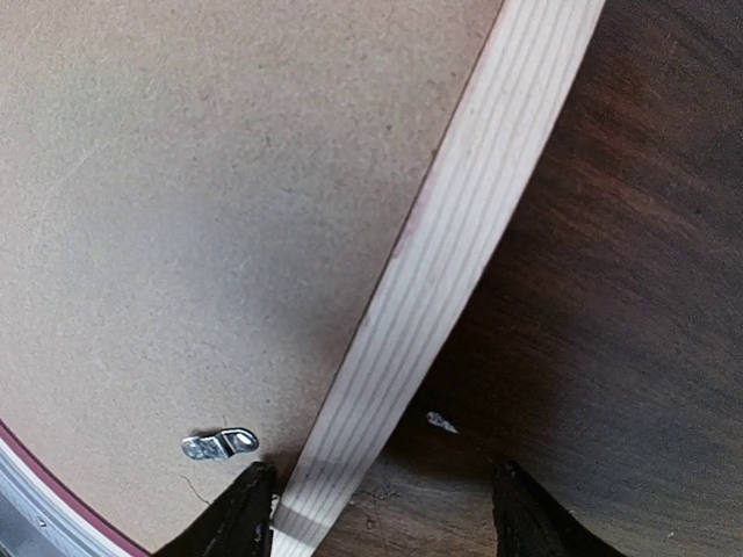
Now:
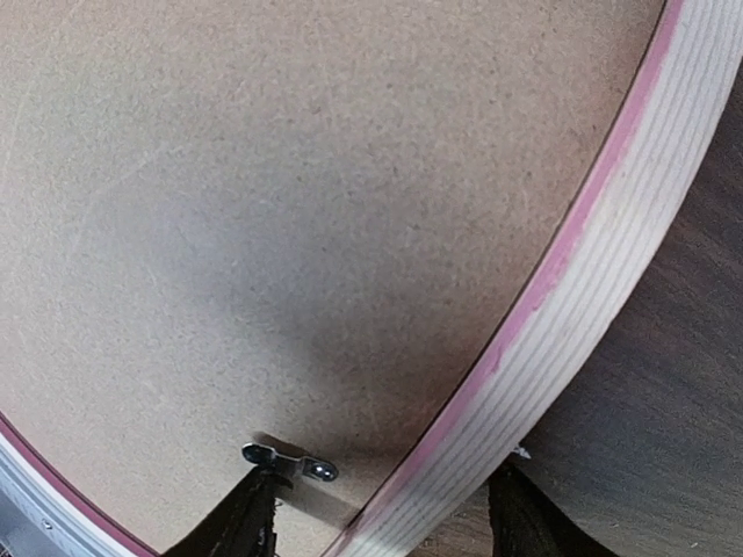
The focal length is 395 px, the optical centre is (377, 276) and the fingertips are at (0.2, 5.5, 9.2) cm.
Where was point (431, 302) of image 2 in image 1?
[311, 261]
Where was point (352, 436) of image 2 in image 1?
[263, 403]
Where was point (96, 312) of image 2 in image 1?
[55, 297]
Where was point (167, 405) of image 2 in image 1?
[114, 381]
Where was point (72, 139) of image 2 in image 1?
[32, 145]
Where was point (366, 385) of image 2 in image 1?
[266, 349]
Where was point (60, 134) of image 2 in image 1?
[24, 141]
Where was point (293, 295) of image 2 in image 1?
[197, 264]
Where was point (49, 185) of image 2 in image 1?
[16, 186]
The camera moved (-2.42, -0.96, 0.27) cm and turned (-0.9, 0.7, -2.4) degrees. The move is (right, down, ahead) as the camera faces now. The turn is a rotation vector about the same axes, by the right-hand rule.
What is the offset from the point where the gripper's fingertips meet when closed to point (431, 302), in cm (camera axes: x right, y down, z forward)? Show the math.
Match in image 1: (311, 261)
Lens distortion: small
With the camera's turn undone = (311, 261) rotated by (0.9, -0.7, 2.4) degrees = (307, 252)
Disparity in x = 307 - 431 = -124 px
Pixels from centre = 307 - 377 = -70 px
Depth = (focal length * move right - pixels from centre * move ahead) / disparity = (395 * (-2.42) - (-70) * 0.27) / (-124) = (-955.9 - (-18.9)) / (-124) = -937 / (-124) = 7.6 cm
Right of the camera = (x - centre x) * depth / focal length = (431 - 377) * 7.6 / 395 = 1.0 cm
Down from the camera = (y - centre y) * depth / focal length = (302 - 276) * 7.6 / 395 = 0.5 cm
Offset = (right, down, depth) - fingertips = (1.0, 0.5, 7.6) - (0.2, 5.5, 9.2) = (0.8, -5.0, -1.6) cm
Between the fingers? no
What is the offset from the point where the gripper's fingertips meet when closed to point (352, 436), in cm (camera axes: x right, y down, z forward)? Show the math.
Match in image 1: (263, 403)
Lens distortion: small
With the camera's turn undone = (263, 403) rotated by (0.9, -0.7, 2.4) degrees = (253, 392)
Disparity in x = 253 - 352 = -99 px
Pixels from centre = 253 - 377 = -124 px
Depth = (focal length * move right - pixels from centre * move ahead) / disparity = (395 * (-2.42) - (-124) * 0.27) / (-99) = (-955.9 - (-33.48)) / (-99) = -922.42 / (-99) = 9.3 cm
Right of the camera ≈ -0.6 cm
Down from the camera ≈ 4.0 cm
Offset = (right, down, depth) - fingertips = (-0.6, 4.0, 9.3) - (0.2, 5.5, 9.2) = (-0.8, -1.5, 0.1) cm
Between the fingers? maybe
